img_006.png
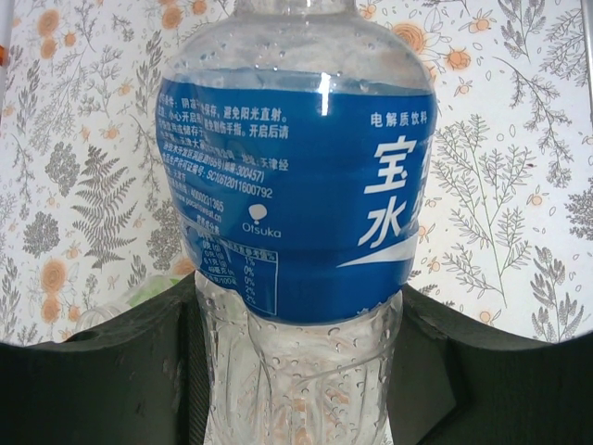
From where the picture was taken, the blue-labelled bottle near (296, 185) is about 0.062 m away.
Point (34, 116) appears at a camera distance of 0.497 m.
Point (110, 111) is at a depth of 0.456 m.
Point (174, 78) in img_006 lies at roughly 0.069 m from the camera.
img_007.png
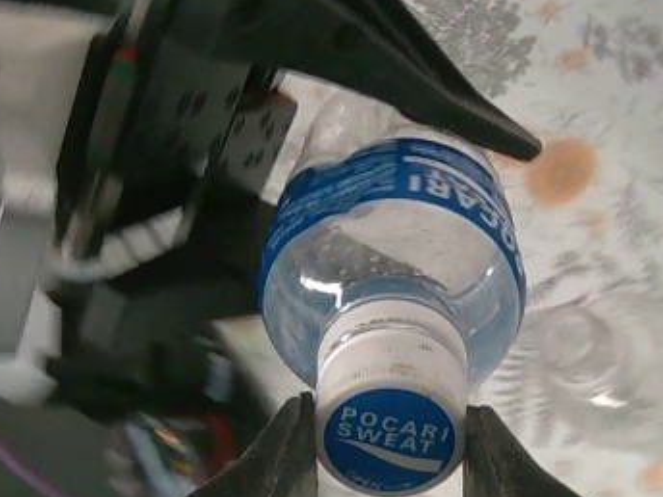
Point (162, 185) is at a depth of 0.223 m.
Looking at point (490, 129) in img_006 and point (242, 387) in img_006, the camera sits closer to point (242, 387) in img_006.
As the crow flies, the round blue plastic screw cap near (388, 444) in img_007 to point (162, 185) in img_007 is 0.121 m.
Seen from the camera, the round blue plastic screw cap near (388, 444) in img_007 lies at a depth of 0.130 m.
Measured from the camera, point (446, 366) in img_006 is 0.066 m away.
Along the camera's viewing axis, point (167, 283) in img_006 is 0.401 m out.
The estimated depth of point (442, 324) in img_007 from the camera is 0.144 m.
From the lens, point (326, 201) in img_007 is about 0.175 m away.
